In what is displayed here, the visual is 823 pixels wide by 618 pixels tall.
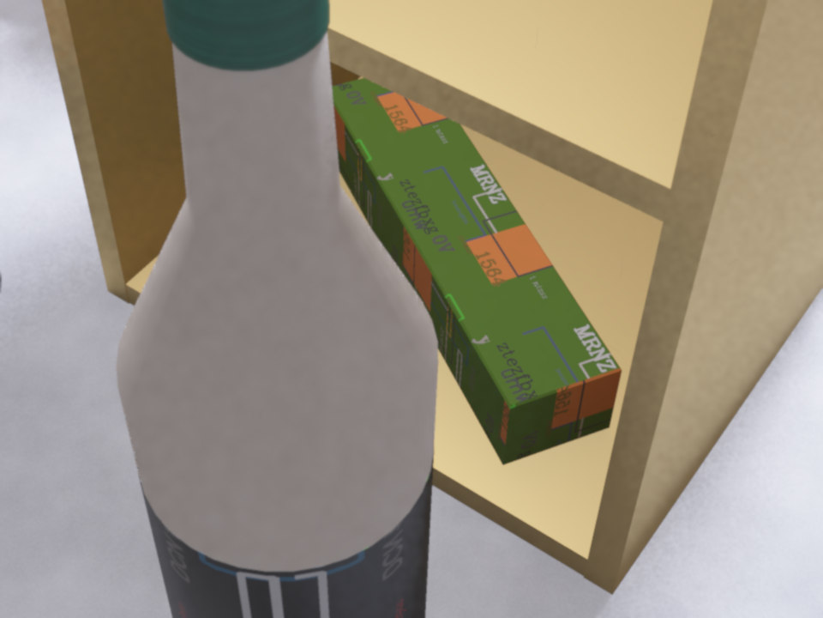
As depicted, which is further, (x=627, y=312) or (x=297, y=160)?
(x=627, y=312)

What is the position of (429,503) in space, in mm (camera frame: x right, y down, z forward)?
(5, 51, 366)

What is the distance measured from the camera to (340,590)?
34.3 centimetres

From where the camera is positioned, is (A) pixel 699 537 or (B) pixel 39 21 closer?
(A) pixel 699 537

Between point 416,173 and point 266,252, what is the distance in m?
0.29

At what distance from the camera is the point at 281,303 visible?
283 millimetres

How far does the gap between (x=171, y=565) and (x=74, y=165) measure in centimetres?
32.2

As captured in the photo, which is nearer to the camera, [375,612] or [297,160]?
[297,160]

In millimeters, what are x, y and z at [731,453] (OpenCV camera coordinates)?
(124, 56, 536)

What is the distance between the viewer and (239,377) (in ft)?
0.95

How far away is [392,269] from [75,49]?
0.22 m

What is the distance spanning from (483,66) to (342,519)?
135 mm

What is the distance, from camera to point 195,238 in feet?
0.93

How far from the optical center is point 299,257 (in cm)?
28.1

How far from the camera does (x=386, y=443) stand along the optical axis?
309 millimetres

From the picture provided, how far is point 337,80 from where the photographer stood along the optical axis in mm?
642

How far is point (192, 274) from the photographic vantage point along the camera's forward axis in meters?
0.29
